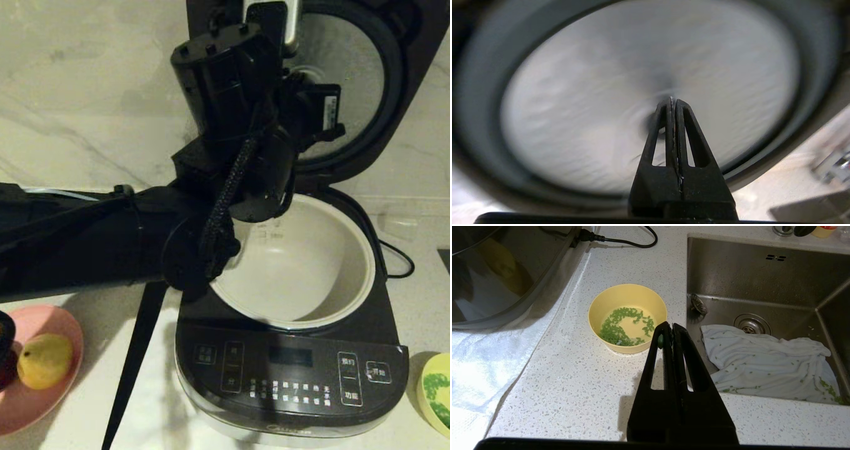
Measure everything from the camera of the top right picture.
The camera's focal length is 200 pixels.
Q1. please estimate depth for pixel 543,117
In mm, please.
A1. 147mm

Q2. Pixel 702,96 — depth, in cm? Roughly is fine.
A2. 17cm

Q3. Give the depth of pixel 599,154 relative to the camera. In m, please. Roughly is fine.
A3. 0.18m

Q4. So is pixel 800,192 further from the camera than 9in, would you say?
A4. yes

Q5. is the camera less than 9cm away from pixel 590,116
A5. no

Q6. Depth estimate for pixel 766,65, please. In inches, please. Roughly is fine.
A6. 7in

